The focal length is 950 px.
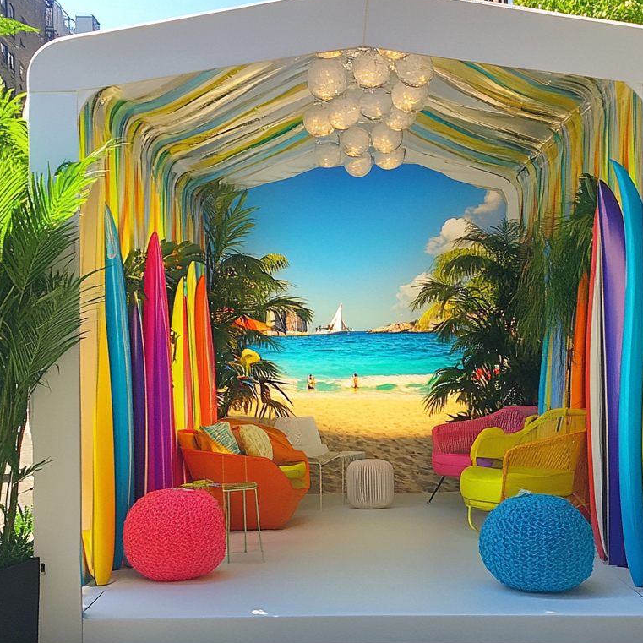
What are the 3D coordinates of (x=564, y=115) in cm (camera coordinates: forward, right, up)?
(688, 177, 150)

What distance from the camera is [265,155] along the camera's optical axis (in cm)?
866

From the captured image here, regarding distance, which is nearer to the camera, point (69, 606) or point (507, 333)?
point (69, 606)

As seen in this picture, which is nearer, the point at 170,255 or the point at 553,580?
the point at 553,580

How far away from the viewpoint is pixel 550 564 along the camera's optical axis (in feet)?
15.6

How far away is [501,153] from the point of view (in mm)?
8369

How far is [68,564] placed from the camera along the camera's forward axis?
4546mm

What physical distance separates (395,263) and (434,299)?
0.58m

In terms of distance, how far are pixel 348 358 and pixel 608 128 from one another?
4.35 metres

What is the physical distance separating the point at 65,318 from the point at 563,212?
4.21 m

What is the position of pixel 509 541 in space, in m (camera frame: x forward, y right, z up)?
(4.87, 0.98, -1.14)

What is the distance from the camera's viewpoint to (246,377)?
30.7 ft

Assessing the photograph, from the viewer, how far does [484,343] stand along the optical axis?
8489 millimetres

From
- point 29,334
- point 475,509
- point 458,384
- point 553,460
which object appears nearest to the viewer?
point 29,334

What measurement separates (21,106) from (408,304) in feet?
15.9

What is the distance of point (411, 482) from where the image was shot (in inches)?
367

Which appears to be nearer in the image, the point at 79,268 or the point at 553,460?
the point at 79,268

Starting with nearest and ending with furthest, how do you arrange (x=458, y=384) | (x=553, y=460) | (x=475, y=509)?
(x=553, y=460), (x=475, y=509), (x=458, y=384)

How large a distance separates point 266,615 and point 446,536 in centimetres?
239

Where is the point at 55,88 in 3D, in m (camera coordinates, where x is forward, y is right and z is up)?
(4.69, -1.29, 1.13)

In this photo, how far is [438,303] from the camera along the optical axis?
31.3ft

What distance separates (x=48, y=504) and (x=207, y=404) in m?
3.53

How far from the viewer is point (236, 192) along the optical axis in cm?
944
